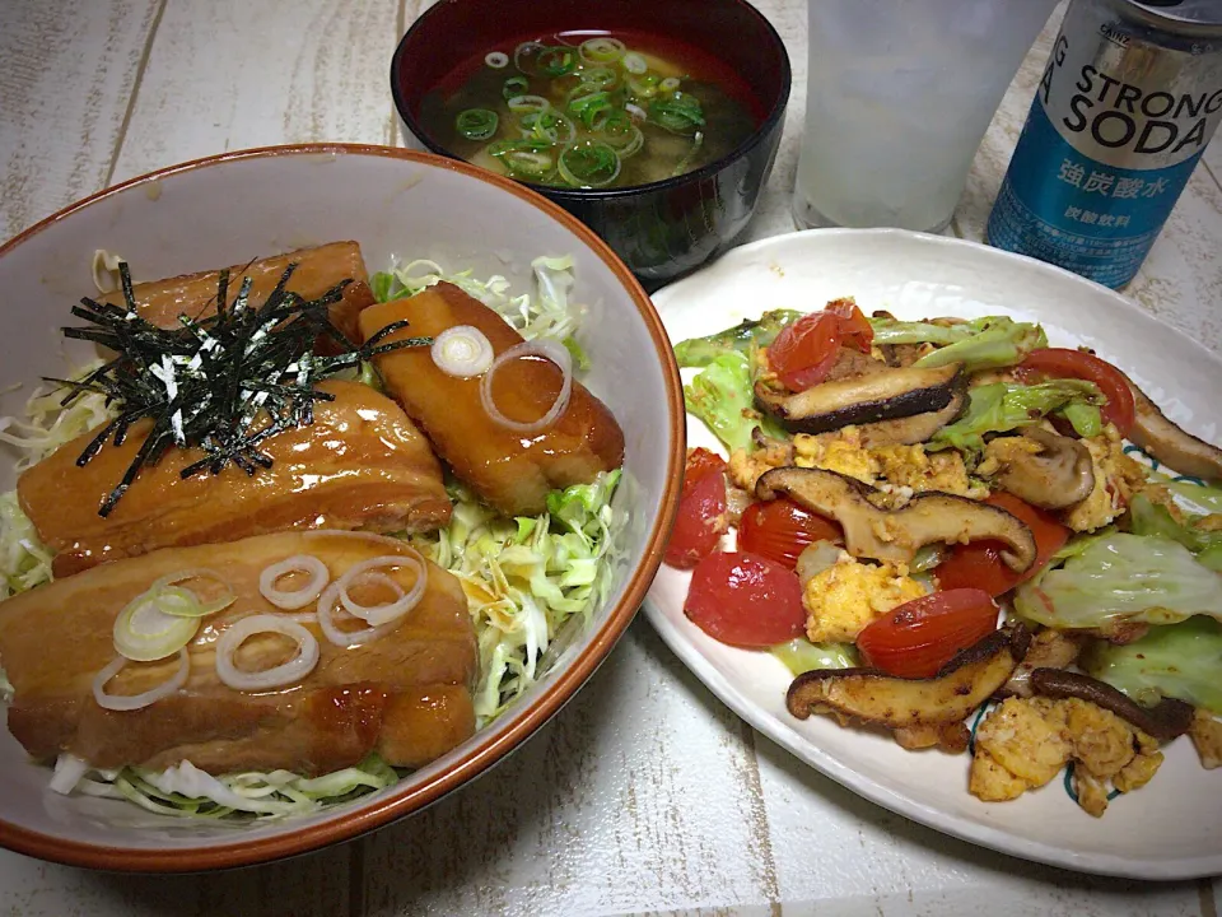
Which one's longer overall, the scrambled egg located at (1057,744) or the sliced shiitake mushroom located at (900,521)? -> the sliced shiitake mushroom
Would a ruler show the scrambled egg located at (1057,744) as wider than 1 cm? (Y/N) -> Y
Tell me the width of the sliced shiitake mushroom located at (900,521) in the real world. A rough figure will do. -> 2 cm
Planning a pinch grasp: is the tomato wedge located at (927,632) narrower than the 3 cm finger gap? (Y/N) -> Y
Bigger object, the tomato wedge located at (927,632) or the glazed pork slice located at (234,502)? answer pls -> the glazed pork slice
